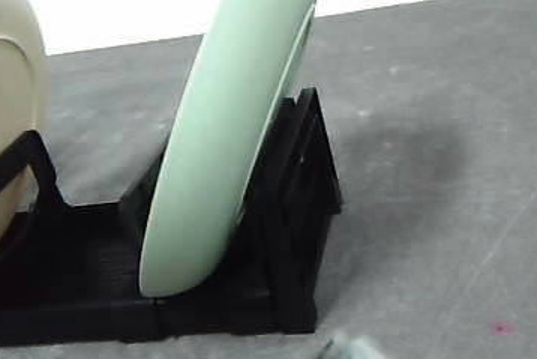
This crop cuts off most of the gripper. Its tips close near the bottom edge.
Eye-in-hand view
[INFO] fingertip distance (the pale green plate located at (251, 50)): 14.7 centimetres
